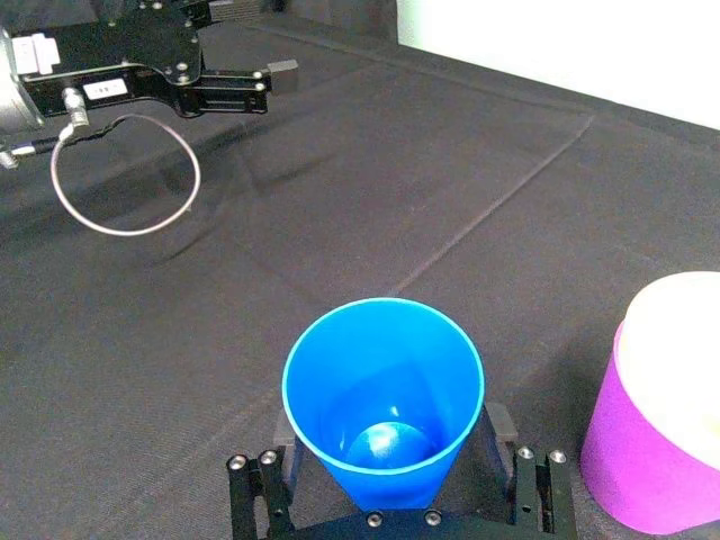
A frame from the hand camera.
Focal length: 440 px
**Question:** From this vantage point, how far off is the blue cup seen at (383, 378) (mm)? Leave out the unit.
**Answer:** 189

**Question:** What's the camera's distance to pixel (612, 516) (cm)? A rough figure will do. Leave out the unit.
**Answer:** 18

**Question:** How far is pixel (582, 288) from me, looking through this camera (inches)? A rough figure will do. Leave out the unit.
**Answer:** 10

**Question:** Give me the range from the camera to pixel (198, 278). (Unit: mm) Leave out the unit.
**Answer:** 297

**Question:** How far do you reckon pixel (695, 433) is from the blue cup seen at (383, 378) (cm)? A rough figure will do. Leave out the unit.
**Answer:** 11

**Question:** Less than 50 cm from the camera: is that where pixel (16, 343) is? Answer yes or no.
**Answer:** Yes

